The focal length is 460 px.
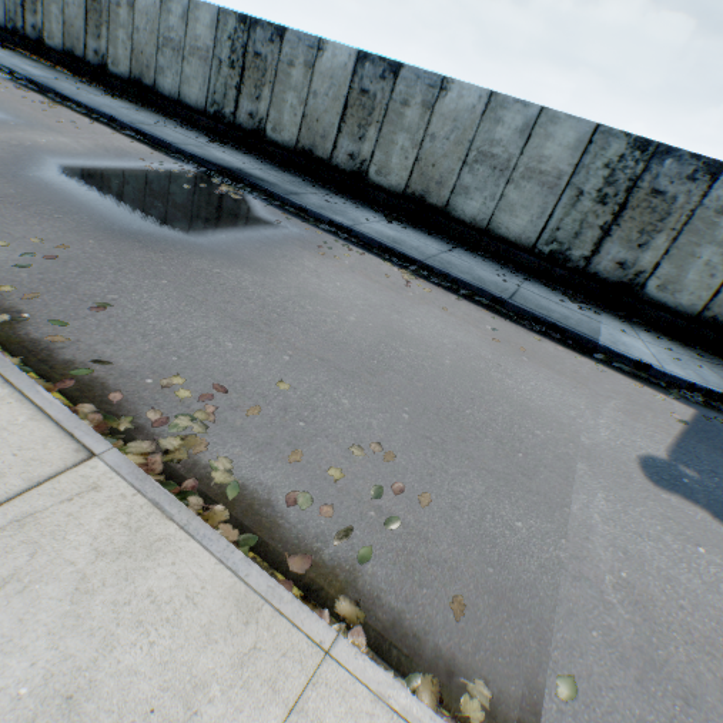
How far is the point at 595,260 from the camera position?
10.8 metres

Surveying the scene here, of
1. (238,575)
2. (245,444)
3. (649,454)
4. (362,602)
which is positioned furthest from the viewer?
(649,454)

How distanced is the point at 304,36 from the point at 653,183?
9.43 m

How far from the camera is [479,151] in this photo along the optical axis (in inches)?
437

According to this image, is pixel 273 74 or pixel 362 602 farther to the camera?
pixel 273 74

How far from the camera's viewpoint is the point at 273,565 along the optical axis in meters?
2.93

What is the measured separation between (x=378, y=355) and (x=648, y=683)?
3806mm

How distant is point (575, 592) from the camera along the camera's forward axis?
3619mm

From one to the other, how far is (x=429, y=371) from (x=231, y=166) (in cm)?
869

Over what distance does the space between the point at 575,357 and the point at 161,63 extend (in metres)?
15.4

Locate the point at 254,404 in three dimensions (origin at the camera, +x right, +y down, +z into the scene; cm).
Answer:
(-100, 39, 420)

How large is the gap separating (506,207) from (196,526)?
1072 centimetres

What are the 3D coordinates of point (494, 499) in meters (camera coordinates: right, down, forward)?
(1.18, 1.23, 4.20)

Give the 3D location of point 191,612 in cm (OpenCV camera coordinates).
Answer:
(-88, 129, 234)

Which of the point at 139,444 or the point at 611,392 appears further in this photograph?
the point at 611,392

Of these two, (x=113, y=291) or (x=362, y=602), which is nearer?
(x=362, y=602)

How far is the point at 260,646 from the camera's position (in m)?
2.32

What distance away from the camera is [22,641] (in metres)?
1.99

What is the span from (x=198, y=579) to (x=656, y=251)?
11.2 m

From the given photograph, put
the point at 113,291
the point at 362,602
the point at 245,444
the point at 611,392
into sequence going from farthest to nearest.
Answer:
the point at 611,392
the point at 113,291
the point at 245,444
the point at 362,602

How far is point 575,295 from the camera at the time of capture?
10.9 meters

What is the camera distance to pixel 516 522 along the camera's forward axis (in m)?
4.06

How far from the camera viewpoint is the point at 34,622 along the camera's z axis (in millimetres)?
2058
